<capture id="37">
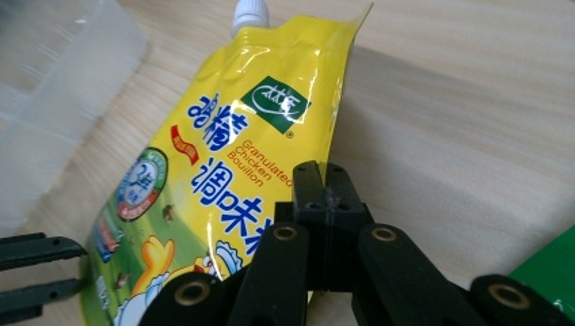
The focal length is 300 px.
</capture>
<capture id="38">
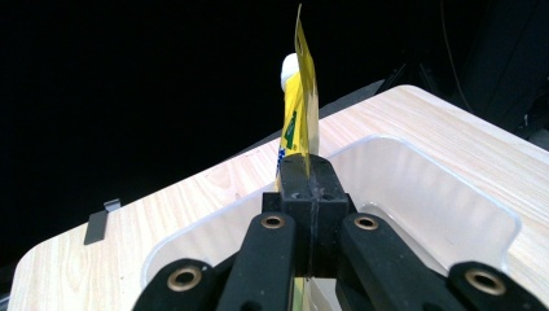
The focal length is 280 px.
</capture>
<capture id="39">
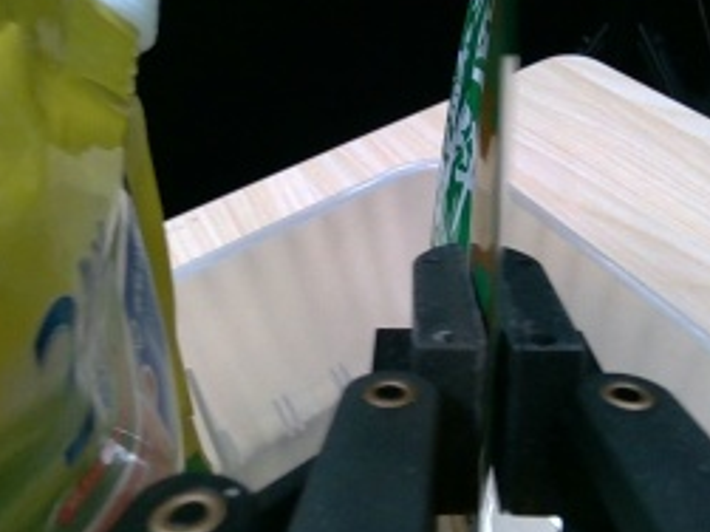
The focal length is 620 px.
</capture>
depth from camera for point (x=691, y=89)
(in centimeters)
119 cm
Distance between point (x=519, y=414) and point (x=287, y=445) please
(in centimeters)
19 cm
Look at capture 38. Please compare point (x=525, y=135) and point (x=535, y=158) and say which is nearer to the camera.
Point (x=535, y=158)
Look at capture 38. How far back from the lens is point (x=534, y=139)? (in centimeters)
123 cm
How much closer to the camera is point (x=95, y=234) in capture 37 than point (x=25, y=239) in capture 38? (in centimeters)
66 cm
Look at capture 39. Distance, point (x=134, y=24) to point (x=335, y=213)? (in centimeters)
11 cm
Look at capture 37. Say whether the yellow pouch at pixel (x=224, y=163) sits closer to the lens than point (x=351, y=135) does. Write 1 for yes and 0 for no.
1
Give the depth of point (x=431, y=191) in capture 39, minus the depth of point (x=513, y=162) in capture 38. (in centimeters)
-11 cm
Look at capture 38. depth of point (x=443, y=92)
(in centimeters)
125 cm
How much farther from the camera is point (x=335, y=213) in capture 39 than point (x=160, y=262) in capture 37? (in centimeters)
9 cm
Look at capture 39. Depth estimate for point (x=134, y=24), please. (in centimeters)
11 cm
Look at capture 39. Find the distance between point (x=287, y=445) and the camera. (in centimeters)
25 cm
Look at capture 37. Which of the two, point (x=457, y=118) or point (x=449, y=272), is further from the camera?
Point (x=457, y=118)
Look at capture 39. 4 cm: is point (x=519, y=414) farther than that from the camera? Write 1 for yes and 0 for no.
1
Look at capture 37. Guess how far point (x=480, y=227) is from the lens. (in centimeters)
12 cm
